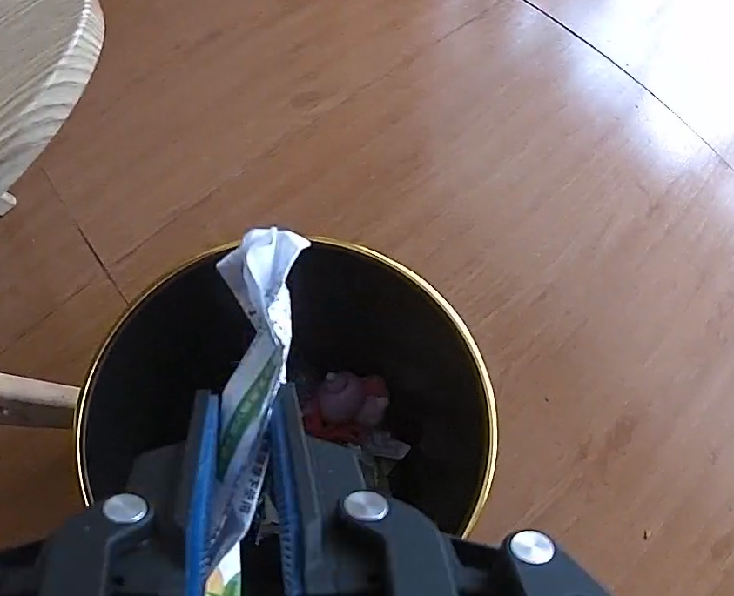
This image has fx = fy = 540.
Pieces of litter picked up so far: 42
**What depth would a depth sensor at the camera report for the point at <547, 103>? Roughly is fine. Write numbers in words.**
Twenty-eight inches

**The wooden floor seen at <547, 73> or the bin seen at <461, 334>: which one is farther away from the camera?**
The wooden floor

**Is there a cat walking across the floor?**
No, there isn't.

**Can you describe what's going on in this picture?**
A gripper is holding a crumpled, mostly white wrapper over a round, dark bin with a gold-coloured rim that already has a few things inside.

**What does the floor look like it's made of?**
The floor looks like it's made of wood.

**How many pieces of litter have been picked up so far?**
So far, 42 pieces of litter have been picked up.

**So how far is the bin seen at <461, 334> from the wooden floor seen at <547, 73>? Roughly is fine. Write numbers in words.**
Twenty-four inches

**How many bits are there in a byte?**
Eight bits.

